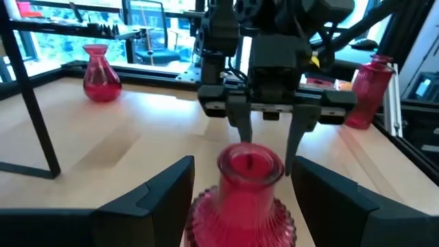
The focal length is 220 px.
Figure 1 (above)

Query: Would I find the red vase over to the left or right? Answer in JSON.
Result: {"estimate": "left"}
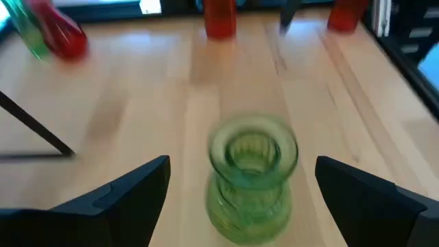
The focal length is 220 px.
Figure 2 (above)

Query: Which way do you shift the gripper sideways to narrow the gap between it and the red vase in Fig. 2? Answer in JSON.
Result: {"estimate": "left"}
